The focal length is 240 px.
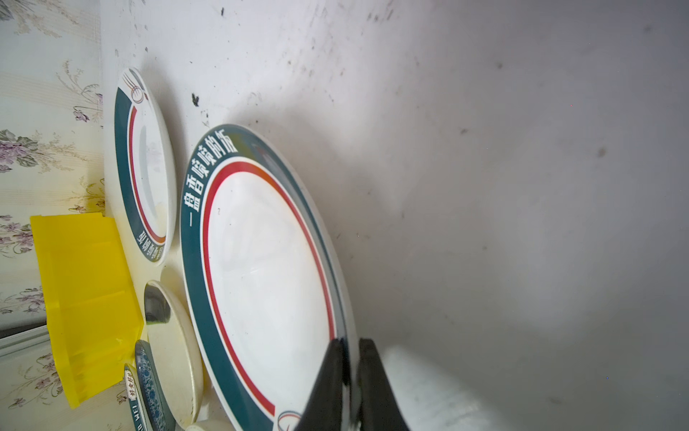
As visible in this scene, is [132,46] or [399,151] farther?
[132,46]

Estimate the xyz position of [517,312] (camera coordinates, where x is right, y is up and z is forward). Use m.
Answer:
(0.049, -0.027, 0.070)

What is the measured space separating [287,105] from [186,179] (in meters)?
0.104

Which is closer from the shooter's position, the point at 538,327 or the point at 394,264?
the point at 538,327

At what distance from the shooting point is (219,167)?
14.4 cm

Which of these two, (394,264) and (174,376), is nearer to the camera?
(394,264)

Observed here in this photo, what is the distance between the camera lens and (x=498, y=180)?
0.069 m

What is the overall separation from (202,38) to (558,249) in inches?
8.80

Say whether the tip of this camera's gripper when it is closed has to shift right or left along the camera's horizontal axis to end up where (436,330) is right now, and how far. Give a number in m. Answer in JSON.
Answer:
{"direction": "right", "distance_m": 0.032}

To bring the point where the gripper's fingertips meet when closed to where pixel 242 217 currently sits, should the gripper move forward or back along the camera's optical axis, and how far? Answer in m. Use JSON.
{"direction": "forward", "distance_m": 0.051}

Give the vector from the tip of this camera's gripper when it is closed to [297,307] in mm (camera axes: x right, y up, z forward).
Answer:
(-26, 5, 31)

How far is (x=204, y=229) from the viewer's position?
0.176 m

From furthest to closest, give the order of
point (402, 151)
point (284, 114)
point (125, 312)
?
point (125, 312)
point (284, 114)
point (402, 151)

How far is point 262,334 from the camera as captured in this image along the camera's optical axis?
151mm

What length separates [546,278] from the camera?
6.5cm

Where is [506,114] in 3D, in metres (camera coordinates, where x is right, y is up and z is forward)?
(0.043, 0.025, 0.066)

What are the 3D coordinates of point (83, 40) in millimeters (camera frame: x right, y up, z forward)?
(-420, 256, 382)

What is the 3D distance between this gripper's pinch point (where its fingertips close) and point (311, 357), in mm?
40

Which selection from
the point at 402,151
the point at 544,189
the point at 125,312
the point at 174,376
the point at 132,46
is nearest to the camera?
the point at 544,189

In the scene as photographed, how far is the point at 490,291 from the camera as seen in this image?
7.4 cm

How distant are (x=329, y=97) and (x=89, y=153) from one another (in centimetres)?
63.6

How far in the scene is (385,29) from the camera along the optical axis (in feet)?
0.277

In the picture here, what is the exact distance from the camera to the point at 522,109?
2.51 inches

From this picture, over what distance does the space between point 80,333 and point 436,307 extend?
522mm

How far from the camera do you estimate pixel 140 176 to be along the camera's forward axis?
28.9cm

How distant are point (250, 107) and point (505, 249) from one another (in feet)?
0.464

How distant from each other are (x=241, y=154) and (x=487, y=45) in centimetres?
11.2
